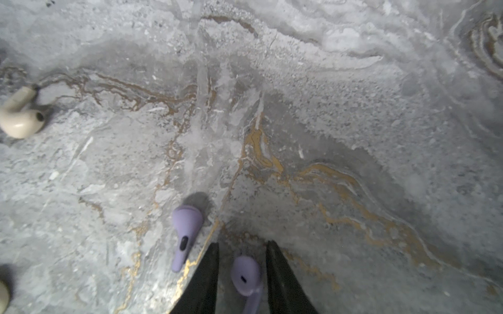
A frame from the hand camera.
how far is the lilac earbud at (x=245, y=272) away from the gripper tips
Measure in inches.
0.3in
